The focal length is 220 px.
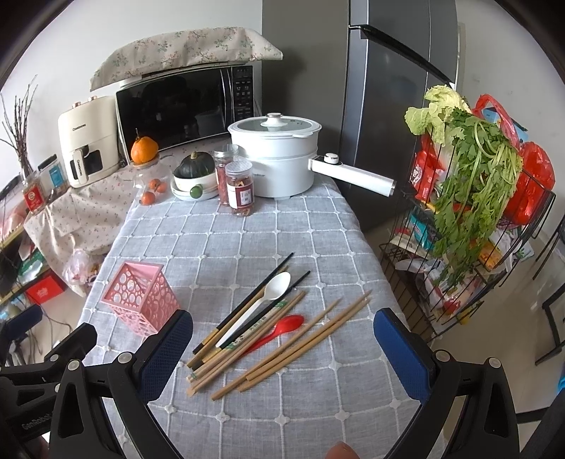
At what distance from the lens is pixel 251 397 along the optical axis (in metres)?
0.219

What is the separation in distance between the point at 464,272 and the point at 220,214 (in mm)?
510

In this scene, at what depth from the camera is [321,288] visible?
34.6cm

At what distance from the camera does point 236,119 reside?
0.619m

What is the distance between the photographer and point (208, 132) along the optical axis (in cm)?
60.7

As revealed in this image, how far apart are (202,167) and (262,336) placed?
43.1 centimetres

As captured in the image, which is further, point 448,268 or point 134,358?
point 448,268

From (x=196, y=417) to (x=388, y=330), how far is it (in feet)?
0.824

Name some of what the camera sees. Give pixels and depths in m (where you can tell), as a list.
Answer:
- white spoon (276,286): 0.335 m
- white pot (275,155): 0.442 m
- pink perforated basket (141,300)
- red spoon (277,330): 0.288 m
- green squash (194,176): 0.497 m

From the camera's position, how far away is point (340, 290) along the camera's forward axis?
1.126ft

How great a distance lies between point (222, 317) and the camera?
12.02 inches

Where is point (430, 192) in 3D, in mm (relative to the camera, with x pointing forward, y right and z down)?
(344, 285, -110)

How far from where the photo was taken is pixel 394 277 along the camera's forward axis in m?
0.516

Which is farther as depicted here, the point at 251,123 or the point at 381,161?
the point at 381,161

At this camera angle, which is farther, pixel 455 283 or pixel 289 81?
pixel 289 81

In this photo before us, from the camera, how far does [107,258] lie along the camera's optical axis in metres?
0.373

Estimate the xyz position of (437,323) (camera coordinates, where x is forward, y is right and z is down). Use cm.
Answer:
(37.3, 34.1, 16.6)

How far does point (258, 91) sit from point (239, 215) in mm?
754
